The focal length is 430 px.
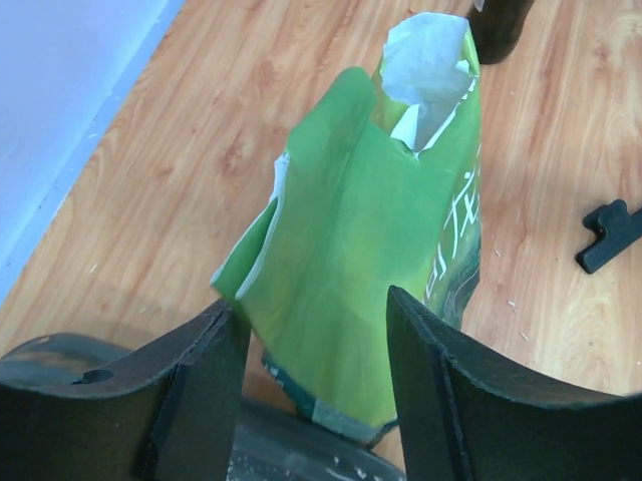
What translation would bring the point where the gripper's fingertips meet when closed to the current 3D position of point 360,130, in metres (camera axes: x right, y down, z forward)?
(0.017, -0.062, 0.021)

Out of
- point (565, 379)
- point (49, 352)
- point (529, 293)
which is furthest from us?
point (529, 293)

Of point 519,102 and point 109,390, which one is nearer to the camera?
point 109,390

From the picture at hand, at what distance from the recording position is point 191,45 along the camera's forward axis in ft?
1.713

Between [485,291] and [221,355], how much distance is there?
343mm

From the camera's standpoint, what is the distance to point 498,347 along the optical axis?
0.381 metres

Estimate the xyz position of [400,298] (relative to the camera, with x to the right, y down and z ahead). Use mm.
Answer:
(24, 18, 133)

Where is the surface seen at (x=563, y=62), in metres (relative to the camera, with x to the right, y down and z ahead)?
(0.276, -0.203, 0.491)

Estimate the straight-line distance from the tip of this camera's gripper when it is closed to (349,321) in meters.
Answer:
0.017

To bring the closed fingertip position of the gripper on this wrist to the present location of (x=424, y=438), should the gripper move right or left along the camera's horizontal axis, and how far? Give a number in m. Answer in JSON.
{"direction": "right", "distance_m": 0.025}

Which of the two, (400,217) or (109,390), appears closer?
(109,390)

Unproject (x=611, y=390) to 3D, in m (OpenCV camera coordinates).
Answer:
(0.248, 0.128, 0.364)

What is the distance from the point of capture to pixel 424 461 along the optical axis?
97mm

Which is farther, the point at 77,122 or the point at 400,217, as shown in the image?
the point at 77,122

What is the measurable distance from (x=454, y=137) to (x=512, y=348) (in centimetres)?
25.4

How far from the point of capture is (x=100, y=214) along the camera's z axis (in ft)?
1.459

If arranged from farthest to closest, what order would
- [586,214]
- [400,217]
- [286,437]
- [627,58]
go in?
[627,58] > [586,214] > [286,437] > [400,217]

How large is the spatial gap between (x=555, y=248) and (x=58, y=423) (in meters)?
0.445

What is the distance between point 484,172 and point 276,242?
0.366 meters

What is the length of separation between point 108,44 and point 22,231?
23.2 centimetres

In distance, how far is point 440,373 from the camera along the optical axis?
8.6 cm

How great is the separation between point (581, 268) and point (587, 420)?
0.423 m

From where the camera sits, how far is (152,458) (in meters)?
0.065

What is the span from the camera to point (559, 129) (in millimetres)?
460

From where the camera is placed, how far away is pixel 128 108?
493 mm

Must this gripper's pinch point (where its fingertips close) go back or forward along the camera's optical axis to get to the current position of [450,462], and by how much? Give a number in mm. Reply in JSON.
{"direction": "back", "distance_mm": 71}

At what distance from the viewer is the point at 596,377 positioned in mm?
369
